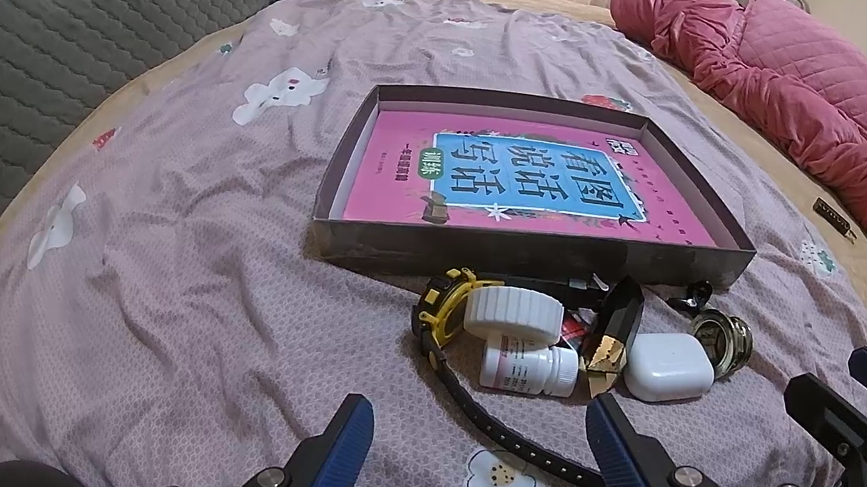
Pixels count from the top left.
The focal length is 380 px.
Question: Can you estimate how long the white bottle near (519,366) is (inches)? Number only.
Answer: 1.8

Question: Tell me how wide the white bottle near (519,366) is. (in inches) Number only.
Answer: 1.0

Question: Work out how far the lilac printed sheet near (172,332) is from the camera's viewpoint. (in inches) Number only.
Answer: 6.6

